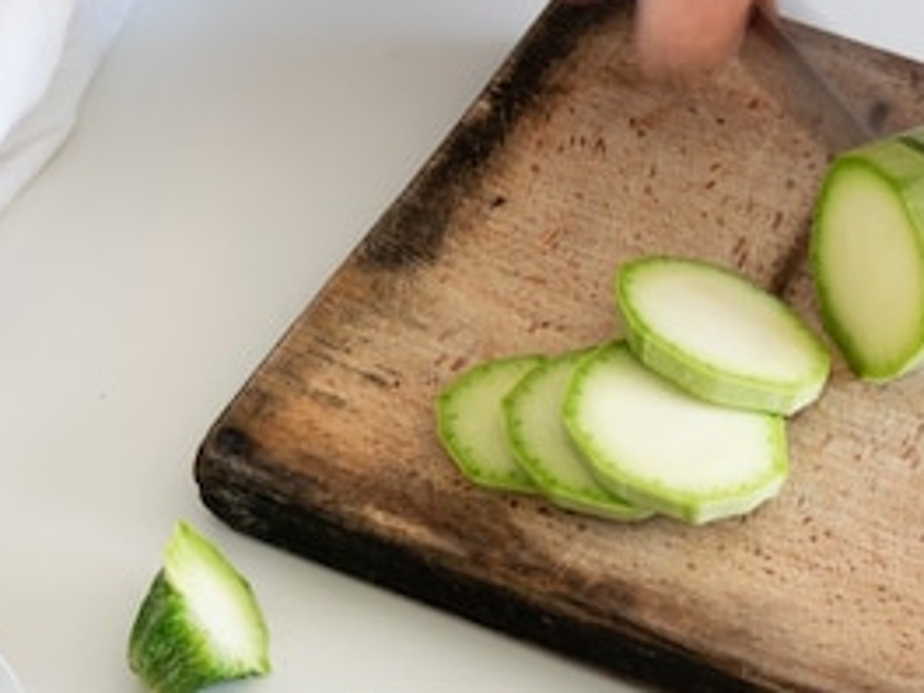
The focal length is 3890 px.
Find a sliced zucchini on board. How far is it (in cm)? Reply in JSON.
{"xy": [673, 442], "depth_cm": 83.9}
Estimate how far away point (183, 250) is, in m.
0.928
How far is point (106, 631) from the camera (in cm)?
84.8
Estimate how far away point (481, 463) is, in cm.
84.7
